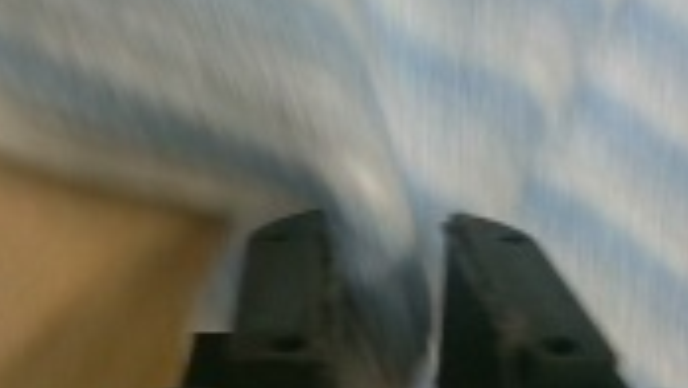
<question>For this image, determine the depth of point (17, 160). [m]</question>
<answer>Approximately 0.109 metres</answer>
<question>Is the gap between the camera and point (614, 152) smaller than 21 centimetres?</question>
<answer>Yes</answer>
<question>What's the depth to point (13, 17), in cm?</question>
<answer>Approximately 10.8 centimetres</answer>
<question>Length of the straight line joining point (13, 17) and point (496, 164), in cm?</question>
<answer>Approximately 7.1 centimetres</answer>
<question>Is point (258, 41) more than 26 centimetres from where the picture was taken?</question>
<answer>No</answer>
